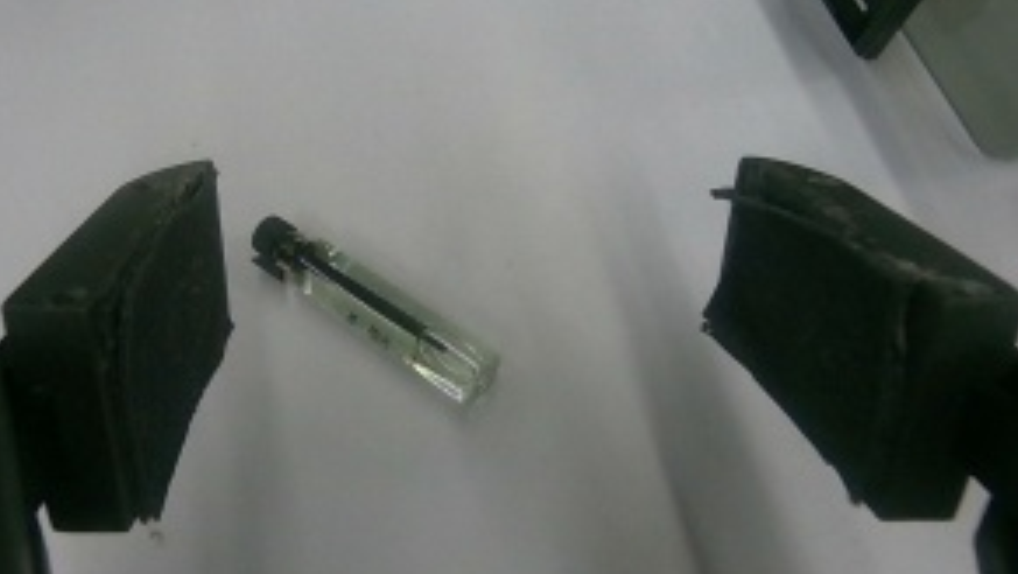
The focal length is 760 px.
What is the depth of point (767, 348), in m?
0.090
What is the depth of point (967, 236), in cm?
12.1
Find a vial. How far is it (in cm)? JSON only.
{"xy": [442, 355], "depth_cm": 13.1}
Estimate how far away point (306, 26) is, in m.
0.168
